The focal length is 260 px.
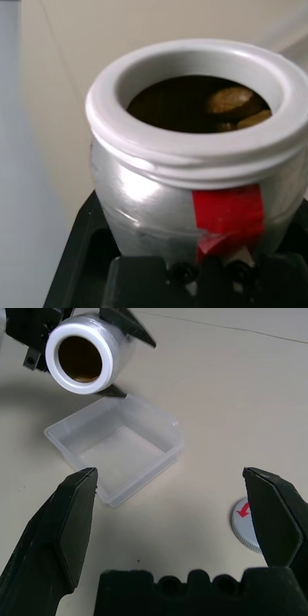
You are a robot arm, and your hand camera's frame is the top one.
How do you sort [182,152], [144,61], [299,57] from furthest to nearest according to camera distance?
1. [299,57]
2. [144,61]
3. [182,152]

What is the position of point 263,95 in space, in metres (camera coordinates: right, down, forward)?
(0.032, -0.017, 0.072)

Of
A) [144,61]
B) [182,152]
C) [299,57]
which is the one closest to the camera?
[182,152]

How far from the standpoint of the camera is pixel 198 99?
8.4 cm

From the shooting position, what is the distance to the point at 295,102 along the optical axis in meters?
0.059

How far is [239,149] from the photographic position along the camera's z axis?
0.170ft

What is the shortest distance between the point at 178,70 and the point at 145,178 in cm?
3.7

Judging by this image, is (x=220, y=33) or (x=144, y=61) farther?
(x=220, y=33)

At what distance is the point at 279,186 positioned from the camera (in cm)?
6.2

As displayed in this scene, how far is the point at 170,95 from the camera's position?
8.3 cm

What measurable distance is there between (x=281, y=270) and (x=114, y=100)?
0.192 ft

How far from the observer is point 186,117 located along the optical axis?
88mm

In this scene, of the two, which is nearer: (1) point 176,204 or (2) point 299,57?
(1) point 176,204

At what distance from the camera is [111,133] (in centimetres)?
5.7

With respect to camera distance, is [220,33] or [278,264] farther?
[220,33]

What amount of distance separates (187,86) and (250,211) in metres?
0.043

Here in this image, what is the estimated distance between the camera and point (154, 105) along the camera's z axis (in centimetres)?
8.4

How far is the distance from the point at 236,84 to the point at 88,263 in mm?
69

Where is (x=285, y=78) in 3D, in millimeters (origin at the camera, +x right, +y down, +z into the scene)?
(34, -20, 64)

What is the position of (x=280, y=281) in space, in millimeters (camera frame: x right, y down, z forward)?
(30, 30, 59)

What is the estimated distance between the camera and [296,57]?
0.149m

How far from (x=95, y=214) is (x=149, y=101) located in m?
0.040
